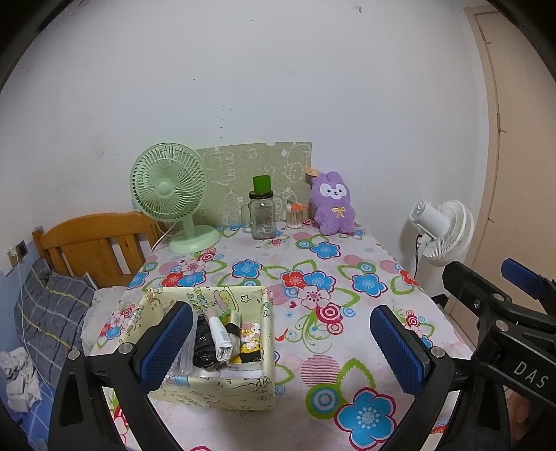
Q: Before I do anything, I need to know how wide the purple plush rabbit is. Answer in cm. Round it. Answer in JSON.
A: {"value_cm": 12}
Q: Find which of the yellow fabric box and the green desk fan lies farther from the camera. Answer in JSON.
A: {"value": "green desk fan"}
